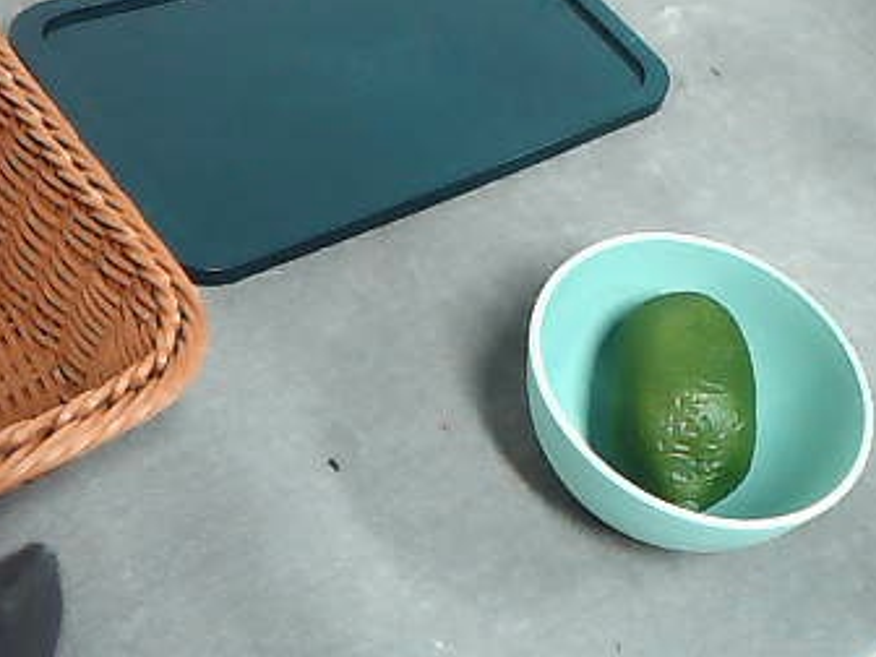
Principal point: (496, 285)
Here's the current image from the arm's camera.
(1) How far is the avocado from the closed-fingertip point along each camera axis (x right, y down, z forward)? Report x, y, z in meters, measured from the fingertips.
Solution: 0.063, 0.008, 0.274
